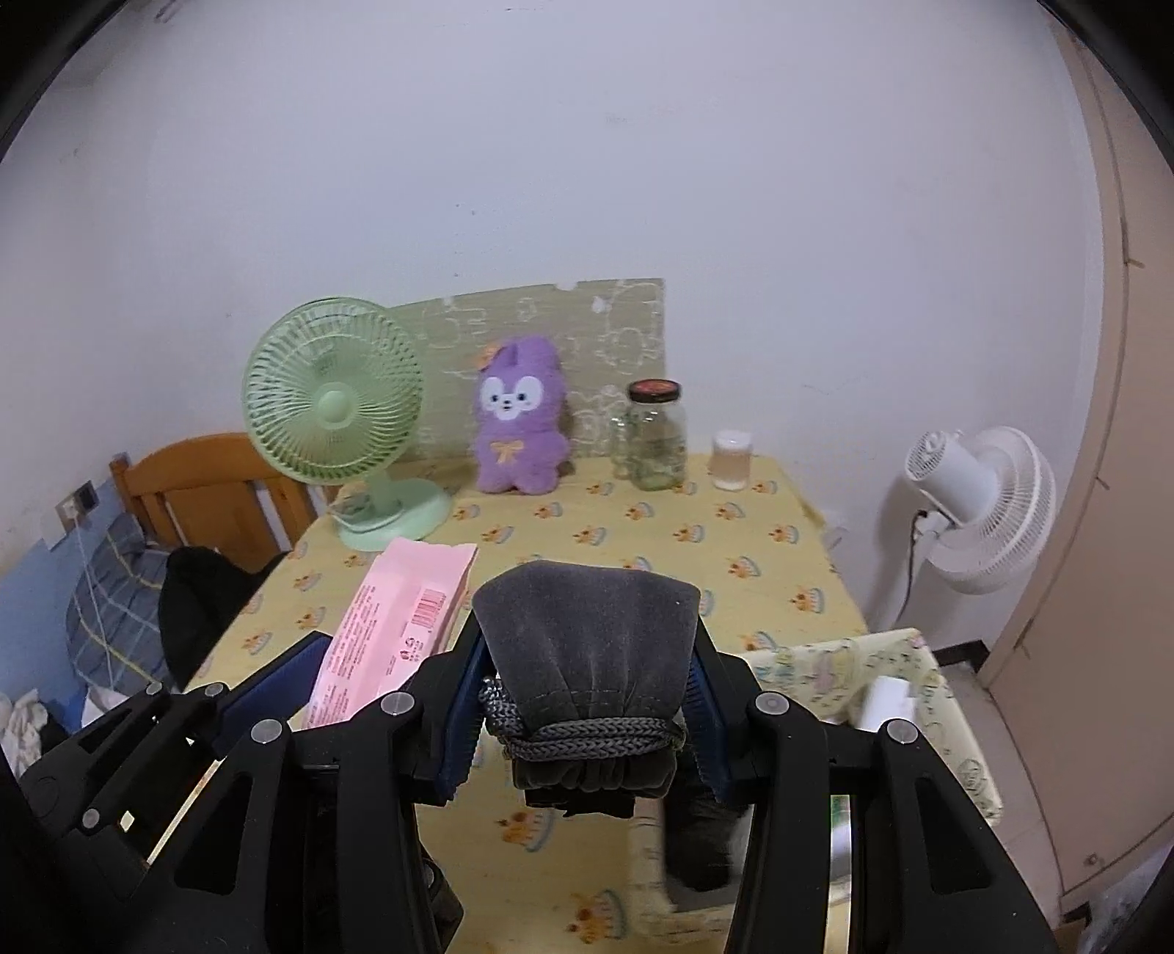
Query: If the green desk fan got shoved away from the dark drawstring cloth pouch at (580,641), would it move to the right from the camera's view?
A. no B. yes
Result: A.
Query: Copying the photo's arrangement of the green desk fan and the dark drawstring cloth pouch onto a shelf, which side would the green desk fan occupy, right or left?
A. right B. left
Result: B.
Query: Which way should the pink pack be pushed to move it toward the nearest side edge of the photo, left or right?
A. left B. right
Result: A.
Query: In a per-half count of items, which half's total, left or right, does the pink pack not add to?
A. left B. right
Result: B.
